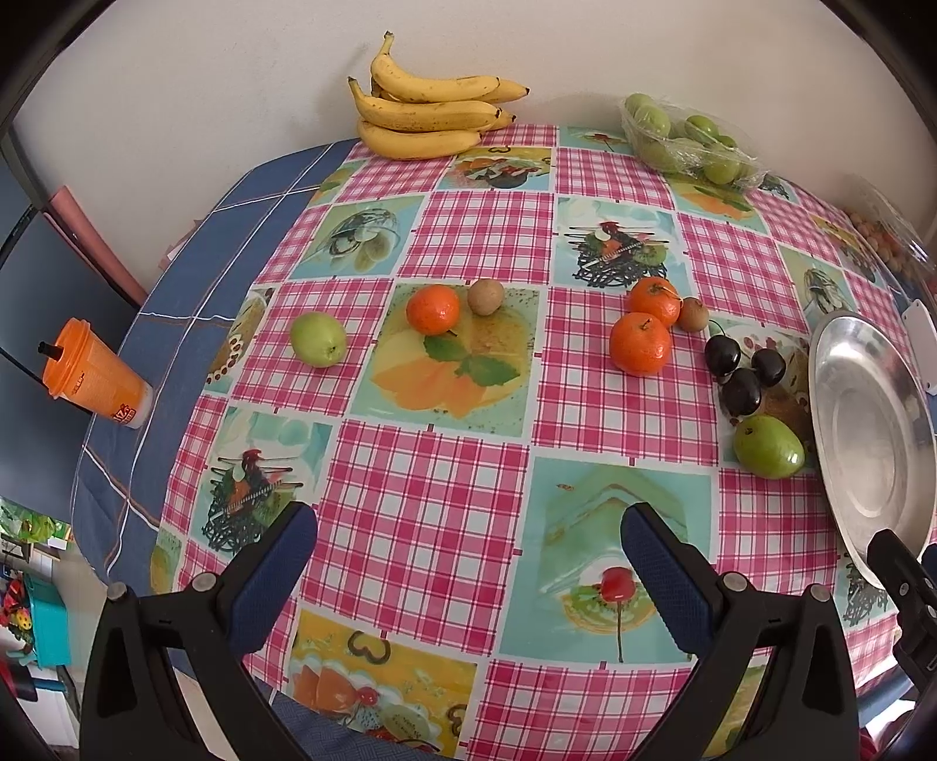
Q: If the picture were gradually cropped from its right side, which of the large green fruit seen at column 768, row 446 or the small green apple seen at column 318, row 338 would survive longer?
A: the small green apple
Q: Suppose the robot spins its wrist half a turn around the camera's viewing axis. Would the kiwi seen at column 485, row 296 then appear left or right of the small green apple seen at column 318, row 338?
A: left
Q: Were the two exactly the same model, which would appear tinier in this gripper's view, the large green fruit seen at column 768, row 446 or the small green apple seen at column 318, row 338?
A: the small green apple
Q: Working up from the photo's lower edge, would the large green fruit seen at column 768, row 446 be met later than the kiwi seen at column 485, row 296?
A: no
